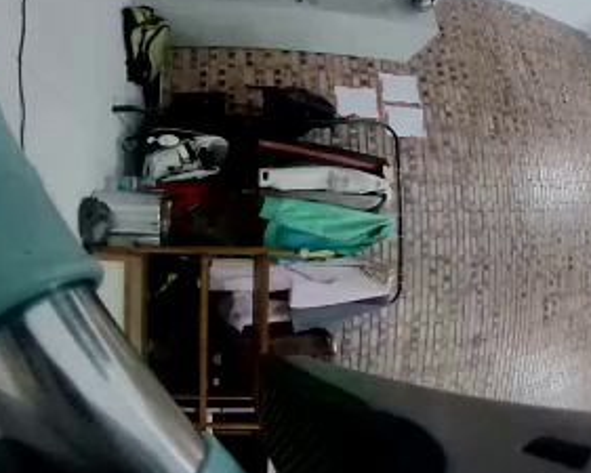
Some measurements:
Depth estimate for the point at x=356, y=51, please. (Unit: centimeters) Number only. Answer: 194.2
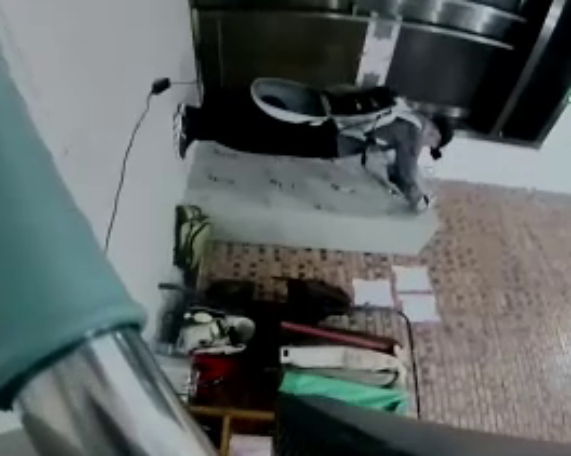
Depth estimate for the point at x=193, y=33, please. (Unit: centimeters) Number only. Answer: 207.8
